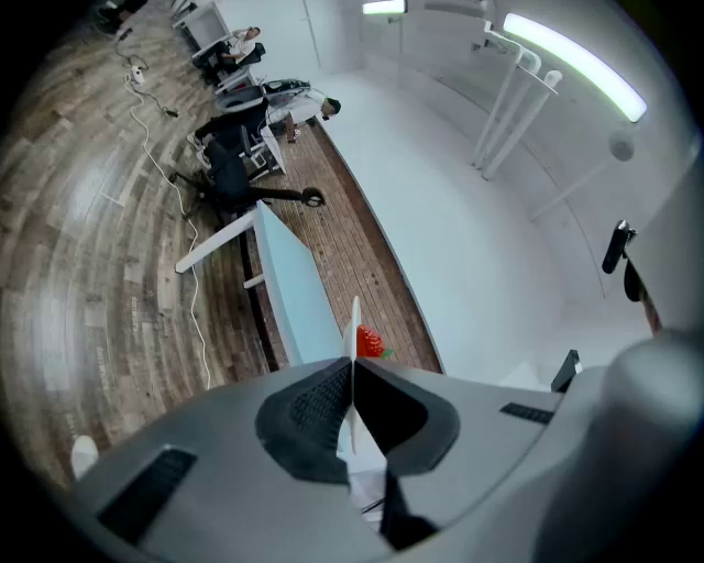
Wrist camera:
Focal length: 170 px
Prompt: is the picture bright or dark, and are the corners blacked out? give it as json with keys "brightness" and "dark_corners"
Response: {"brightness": "bright", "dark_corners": true}

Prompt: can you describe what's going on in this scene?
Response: it's a fisheye view, turned sideways, of a room with a wood-look floor, pale walls and some desks and office chairs. a grey gripper with black fingers fills the bottom, with a thin white thing at its fingertips and a pale table beyond it.

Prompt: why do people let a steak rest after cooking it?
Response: resting helps the meat hold on to its juices when you cut it.

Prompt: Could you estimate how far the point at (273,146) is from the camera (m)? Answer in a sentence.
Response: Along the camera's viewing axis, the point at (273,146) is 1.46 metres out.

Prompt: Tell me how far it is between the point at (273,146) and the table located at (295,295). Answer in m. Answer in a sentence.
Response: The straight-line distance between the point at (273,146) and the table located at (295,295) is 1.80 metres.

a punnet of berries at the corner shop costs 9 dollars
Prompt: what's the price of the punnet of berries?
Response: 9 dollars

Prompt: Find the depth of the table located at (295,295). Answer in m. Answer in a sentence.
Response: The depth of the table located at (295,295) is 0.75 metres.

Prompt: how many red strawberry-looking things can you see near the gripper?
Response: there's one, just behind the gripper's fingertips.

